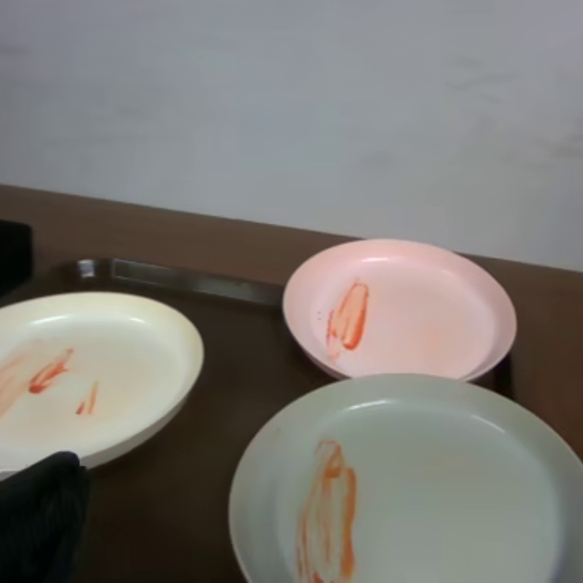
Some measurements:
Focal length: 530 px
### Estimate the left/right move needed to align the gripper with the pale green plate at (413, 496).
1.7 in right

### Moving forward 4 in along where it's aimed, does the hand stay short of the pale green plate at (413, 496)? Return a boolean.
True

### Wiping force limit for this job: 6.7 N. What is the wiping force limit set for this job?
6.7 N

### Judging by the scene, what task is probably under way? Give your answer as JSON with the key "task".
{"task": "cleaning the dirty dishes"}

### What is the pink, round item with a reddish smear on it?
a pink plate

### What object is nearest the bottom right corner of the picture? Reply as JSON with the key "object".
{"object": "plate"}

### In the wrist image, what vertical offset does the pale green plate at (413, 496) have from the end effector's pointing axis?
6.3 in down

